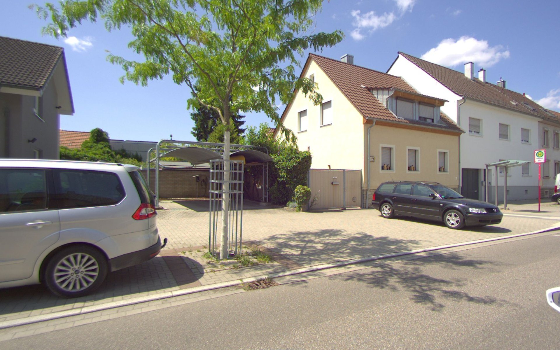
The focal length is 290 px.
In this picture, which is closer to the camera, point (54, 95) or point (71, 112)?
point (54, 95)

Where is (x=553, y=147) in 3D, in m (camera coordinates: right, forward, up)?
(27.99, 29.61, 2.96)

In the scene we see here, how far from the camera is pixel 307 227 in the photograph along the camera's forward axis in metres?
8.87

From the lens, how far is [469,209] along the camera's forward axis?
889 cm

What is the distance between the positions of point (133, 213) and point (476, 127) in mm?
25649

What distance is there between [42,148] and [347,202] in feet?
53.1

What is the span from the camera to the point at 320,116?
63.1ft

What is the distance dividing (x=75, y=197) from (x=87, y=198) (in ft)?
0.43

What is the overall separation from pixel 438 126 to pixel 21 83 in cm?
2121

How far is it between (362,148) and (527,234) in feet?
27.9

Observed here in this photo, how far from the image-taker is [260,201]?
52.1 feet

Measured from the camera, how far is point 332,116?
1782 centimetres

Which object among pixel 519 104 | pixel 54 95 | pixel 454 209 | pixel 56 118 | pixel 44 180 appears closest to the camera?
pixel 44 180

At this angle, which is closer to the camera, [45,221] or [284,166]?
[45,221]

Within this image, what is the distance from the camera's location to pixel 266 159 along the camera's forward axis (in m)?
15.4

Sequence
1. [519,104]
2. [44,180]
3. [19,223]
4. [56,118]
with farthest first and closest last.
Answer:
[519,104], [56,118], [44,180], [19,223]

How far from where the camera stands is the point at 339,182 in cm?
1519

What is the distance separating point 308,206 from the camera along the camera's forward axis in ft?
45.7

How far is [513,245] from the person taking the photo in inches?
271

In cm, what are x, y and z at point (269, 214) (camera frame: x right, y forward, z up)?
(-48, 1131, -143)

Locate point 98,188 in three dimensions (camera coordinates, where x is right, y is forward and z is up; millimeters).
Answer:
(-2485, 3879, -149)

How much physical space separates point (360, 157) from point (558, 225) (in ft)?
27.5
